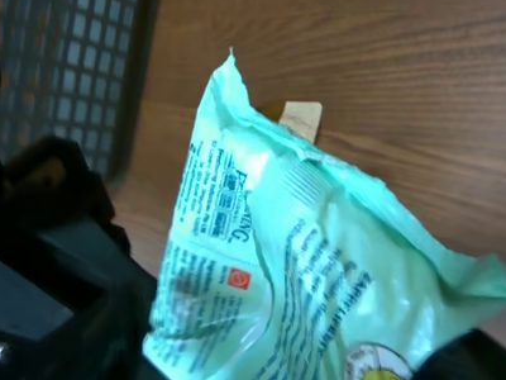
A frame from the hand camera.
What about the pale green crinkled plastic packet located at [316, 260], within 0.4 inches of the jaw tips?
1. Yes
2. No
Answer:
2
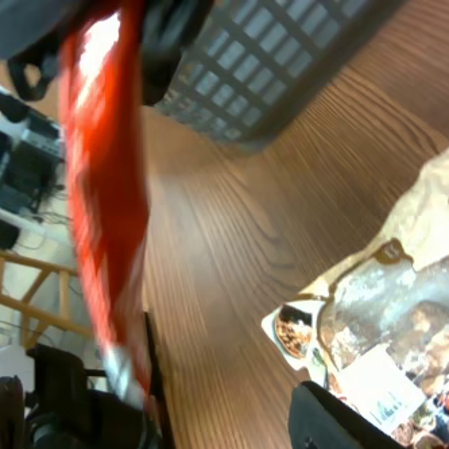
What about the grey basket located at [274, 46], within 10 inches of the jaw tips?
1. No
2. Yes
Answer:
1
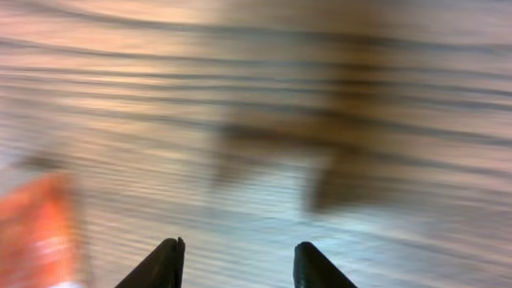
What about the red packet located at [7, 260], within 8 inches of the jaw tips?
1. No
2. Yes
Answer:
2
